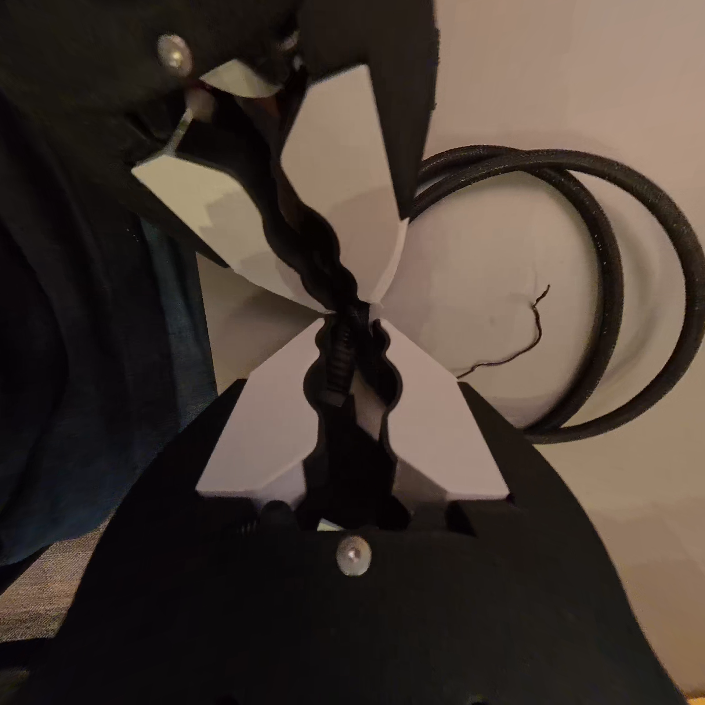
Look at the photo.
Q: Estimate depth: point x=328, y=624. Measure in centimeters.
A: Looks like 4.2 centimeters.
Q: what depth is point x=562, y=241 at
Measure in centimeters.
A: Its depth is about 14.9 centimeters.
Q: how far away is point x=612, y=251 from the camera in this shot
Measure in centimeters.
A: 14.2 centimeters, roughly.
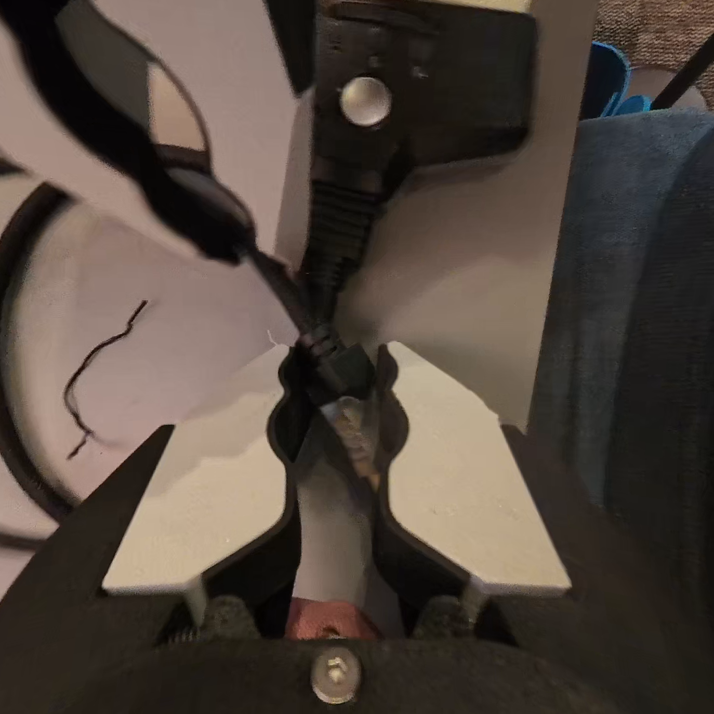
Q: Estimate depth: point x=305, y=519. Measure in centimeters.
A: Looks like 14.4 centimeters.
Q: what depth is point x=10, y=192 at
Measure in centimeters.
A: Its depth is about 16.8 centimeters.
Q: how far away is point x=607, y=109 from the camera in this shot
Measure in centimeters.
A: 60.8 centimeters, roughly.
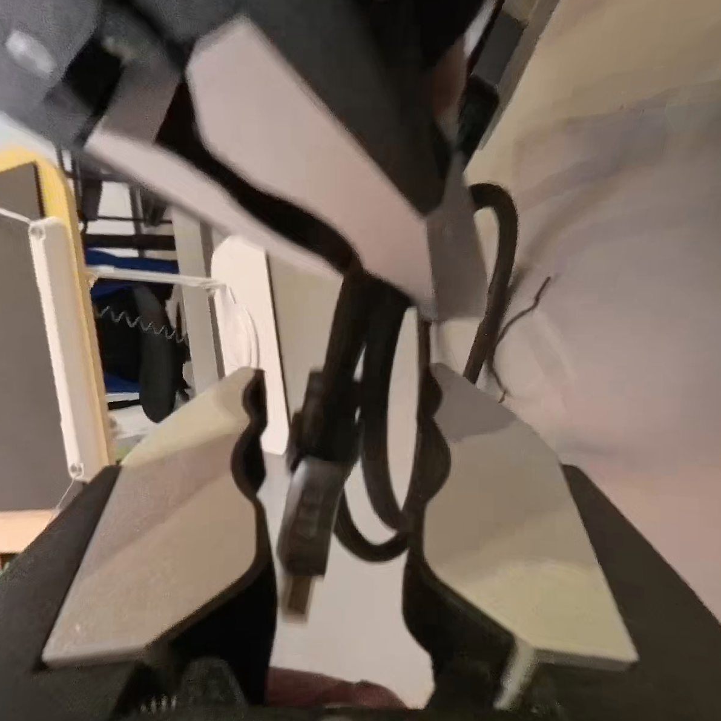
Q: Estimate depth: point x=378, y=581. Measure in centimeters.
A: Looks like 34.4 centimeters.
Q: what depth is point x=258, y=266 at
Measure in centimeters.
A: Its depth is about 46.5 centimeters.
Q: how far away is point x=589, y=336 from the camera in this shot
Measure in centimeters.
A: 19.6 centimeters, roughly.
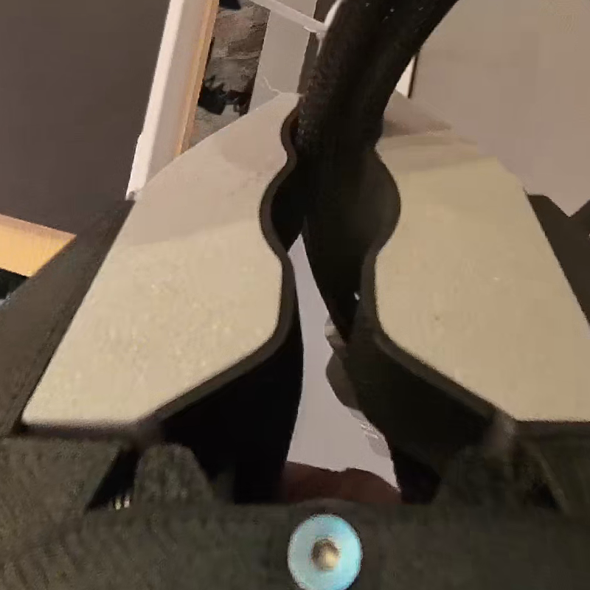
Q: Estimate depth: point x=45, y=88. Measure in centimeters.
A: Looks like 42.4 centimeters.
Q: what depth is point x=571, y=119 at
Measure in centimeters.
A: Its depth is about 29.5 centimeters.
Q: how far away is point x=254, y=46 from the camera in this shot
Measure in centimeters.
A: 267.9 centimeters, roughly.
